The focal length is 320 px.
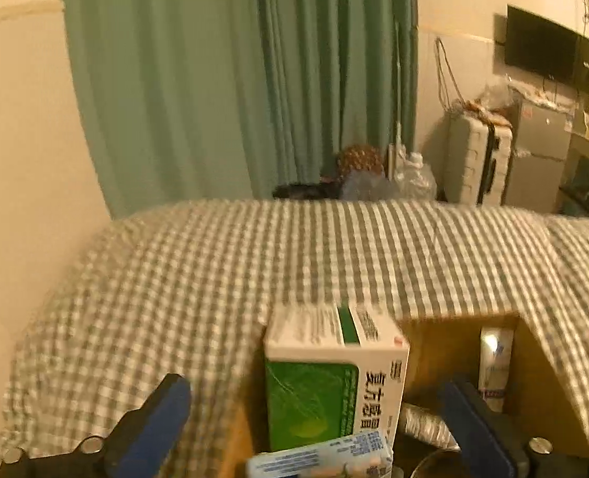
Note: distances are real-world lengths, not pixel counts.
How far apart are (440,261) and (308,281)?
0.179 metres

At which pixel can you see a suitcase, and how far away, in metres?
(477,161), 1.506 metres

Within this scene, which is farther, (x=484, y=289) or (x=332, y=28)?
(x=332, y=28)

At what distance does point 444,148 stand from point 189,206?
6.152 ft

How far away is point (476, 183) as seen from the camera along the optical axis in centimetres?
156.9

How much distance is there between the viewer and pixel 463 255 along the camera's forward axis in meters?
0.399

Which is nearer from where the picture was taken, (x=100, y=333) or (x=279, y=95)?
(x=100, y=333)

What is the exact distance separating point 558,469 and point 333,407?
125 millimetres

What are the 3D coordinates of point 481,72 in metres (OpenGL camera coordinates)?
(1.123, 1.102, -1.581)

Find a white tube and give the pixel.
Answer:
(495, 365)

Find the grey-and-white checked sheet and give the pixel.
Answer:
(275, 265)

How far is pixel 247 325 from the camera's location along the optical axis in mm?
352

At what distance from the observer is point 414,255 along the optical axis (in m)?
0.415

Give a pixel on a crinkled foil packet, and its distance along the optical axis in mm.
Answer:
(424, 425), 203 mm

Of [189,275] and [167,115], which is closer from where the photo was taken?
[189,275]

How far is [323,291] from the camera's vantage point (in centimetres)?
38.1

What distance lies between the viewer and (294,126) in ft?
6.797

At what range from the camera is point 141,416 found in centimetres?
7.5

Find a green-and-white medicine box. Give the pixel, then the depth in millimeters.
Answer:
[333, 380], 154 millimeters

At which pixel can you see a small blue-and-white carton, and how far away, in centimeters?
(322, 459), 13.0 centimeters

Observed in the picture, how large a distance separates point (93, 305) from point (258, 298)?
208 millimetres

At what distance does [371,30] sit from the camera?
170.7 centimetres

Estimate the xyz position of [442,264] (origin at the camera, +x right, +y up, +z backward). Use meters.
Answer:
(0.194, -0.029, -0.394)
